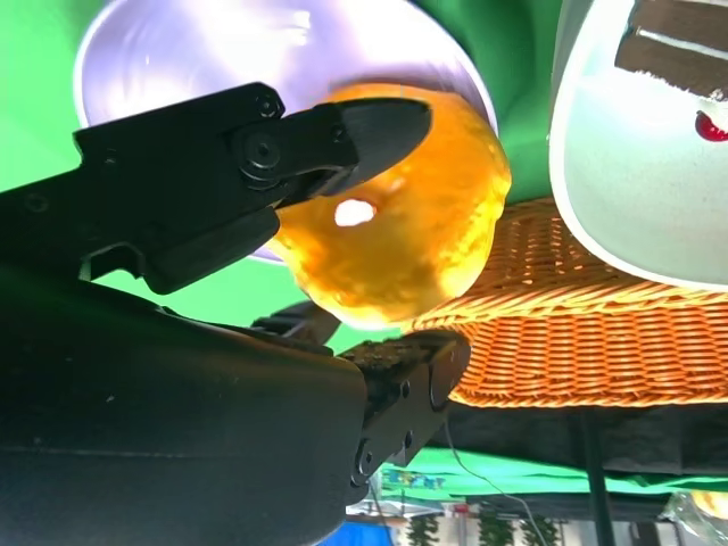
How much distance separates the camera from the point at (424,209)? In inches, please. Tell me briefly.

I'd estimate 6.3 inches.

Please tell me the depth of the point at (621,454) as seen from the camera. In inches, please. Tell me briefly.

Depth: 29.1 inches.

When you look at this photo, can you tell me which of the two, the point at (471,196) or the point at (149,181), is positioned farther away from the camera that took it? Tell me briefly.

Farther: the point at (471,196)

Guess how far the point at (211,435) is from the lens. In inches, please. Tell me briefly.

Around 2.5 inches.

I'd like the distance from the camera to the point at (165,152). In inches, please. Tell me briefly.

I'd estimate 2.9 inches.

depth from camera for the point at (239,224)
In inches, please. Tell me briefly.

Somewhere near 3.2 inches.

